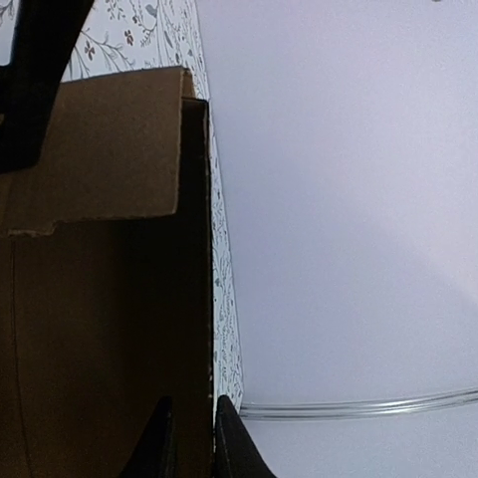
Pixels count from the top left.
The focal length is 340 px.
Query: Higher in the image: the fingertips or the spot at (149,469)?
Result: the fingertips
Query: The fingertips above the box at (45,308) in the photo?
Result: no
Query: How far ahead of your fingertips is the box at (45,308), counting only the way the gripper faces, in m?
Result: 0.041
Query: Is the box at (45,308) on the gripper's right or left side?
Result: left
